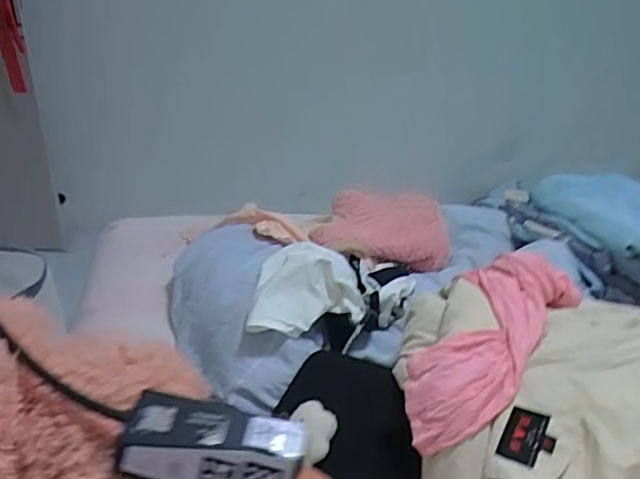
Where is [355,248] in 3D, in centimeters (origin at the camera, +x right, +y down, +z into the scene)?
(7.6, 2.0, 118.3)

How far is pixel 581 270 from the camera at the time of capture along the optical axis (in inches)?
47.52

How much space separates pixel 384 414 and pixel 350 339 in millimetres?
176

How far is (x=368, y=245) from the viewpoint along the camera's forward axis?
3.901 ft

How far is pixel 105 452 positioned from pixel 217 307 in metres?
0.859

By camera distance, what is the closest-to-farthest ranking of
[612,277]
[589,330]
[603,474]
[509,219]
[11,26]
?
[603,474], [589,330], [612,277], [509,219], [11,26]

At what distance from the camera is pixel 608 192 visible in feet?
4.332

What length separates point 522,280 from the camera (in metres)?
0.809

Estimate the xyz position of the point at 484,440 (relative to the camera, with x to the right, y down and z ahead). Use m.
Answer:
(0.190, 0.232, 0.650)

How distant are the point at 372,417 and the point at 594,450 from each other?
0.304 m

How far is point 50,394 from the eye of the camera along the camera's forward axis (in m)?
0.229

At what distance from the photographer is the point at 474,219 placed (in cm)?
148.1

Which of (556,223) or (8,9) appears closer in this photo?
(556,223)

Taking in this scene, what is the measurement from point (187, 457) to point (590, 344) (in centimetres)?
62.4

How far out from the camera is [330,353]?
36.49 inches

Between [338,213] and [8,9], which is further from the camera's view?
[8,9]

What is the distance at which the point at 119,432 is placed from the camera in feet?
0.732

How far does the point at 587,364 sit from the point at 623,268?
1.933ft

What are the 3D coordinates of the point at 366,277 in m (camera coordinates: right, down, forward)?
(0.089, 0.072, 1.071)

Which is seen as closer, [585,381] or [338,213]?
[585,381]

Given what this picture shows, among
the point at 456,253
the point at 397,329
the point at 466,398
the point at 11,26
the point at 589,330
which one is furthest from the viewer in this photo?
the point at 11,26

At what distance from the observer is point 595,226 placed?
130.0cm

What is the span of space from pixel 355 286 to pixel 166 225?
2.411ft
